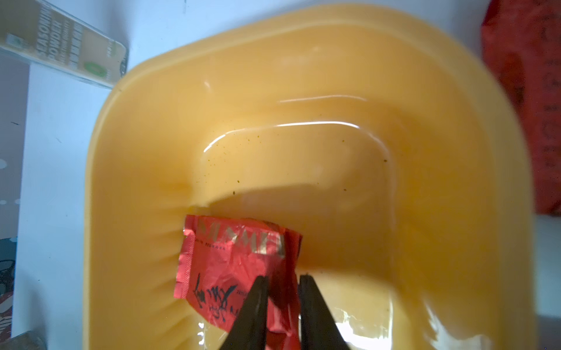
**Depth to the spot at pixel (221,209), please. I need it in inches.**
5.6 in

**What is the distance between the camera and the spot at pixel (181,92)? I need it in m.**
0.100 m

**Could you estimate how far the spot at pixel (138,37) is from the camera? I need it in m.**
0.180 m

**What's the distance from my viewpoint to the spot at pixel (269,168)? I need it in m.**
0.128 m

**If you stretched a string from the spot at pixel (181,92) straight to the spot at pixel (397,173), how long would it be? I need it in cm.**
11.7 cm

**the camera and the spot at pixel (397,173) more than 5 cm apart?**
yes

